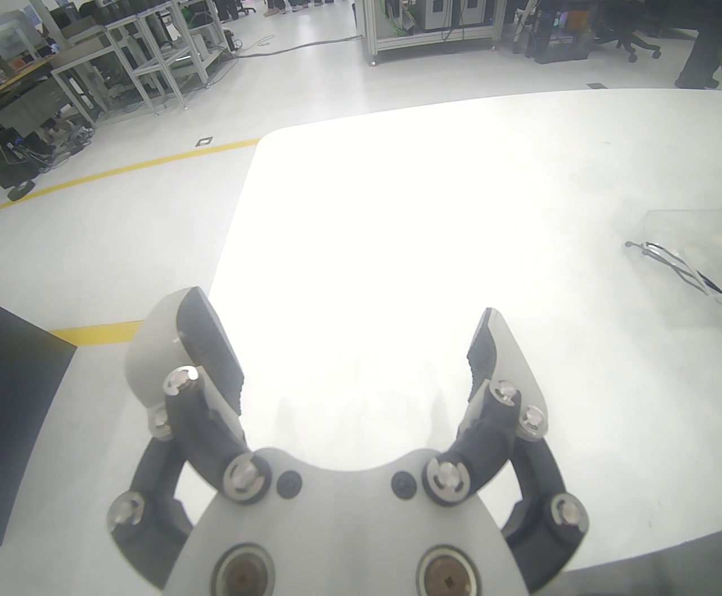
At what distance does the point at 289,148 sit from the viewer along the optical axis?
431 millimetres

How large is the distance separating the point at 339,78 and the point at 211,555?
123.07 inches

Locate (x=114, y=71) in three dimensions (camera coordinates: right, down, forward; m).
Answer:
(-2.671, -2.572, 2.741)

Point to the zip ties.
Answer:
[676, 269]

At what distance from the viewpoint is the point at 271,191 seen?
0.37 meters

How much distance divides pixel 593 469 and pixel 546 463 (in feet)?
0.49

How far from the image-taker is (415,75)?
2201 mm

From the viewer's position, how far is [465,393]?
0.648 ft

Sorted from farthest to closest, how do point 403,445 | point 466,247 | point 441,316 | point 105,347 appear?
point 105,347
point 466,247
point 441,316
point 403,445

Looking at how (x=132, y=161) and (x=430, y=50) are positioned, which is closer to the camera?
(x=132, y=161)

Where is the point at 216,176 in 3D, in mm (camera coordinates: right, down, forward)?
(-907, -826, 1798)

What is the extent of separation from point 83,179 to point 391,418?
3.24 meters

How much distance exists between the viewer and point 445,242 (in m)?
0.28

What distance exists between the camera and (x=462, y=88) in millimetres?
1960

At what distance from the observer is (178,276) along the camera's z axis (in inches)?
52.39

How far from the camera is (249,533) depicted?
5.0cm

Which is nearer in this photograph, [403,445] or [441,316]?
[403,445]

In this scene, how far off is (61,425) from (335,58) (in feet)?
11.89
